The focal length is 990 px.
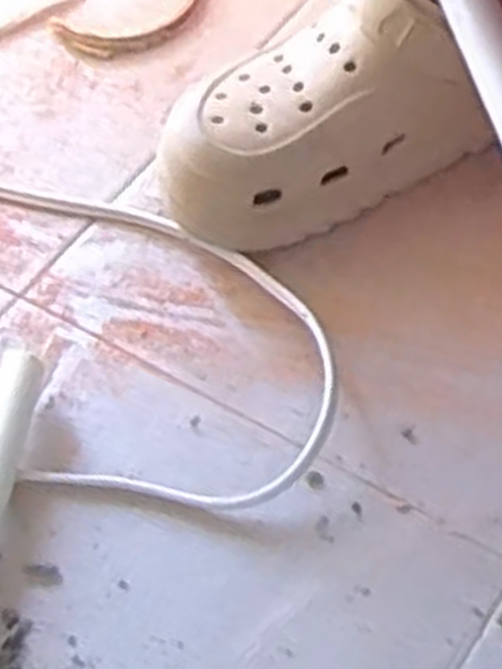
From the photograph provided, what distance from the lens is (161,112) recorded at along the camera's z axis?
2.014ft

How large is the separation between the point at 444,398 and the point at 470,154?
154mm

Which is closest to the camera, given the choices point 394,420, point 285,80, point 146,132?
point 394,420

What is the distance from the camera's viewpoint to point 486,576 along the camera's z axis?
1.335ft

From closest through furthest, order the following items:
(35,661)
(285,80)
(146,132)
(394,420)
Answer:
(35,661) → (394,420) → (285,80) → (146,132)

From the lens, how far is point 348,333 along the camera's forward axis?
0.488 meters

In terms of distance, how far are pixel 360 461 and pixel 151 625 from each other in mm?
118

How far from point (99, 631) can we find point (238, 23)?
40.5 cm

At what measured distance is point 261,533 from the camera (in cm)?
43.1

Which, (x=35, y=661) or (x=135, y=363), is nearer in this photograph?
(x=35, y=661)

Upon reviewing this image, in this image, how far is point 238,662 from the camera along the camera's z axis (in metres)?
0.395

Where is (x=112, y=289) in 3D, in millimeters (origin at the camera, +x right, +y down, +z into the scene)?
(-72, -23, 528)

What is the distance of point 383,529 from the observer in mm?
427

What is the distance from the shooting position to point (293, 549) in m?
0.425

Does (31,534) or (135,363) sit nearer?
(31,534)

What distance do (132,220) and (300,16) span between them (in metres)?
0.200

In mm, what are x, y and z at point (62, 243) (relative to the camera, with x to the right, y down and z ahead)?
(-103, -49, 553)

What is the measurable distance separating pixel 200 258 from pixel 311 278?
0.206 ft

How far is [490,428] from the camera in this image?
1.476 ft

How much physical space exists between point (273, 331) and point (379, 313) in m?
0.054

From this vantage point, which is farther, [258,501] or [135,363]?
[135,363]

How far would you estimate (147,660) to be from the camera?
39.8cm

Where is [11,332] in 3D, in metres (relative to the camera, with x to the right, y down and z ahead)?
(-0.123, 0.000, 0.517)
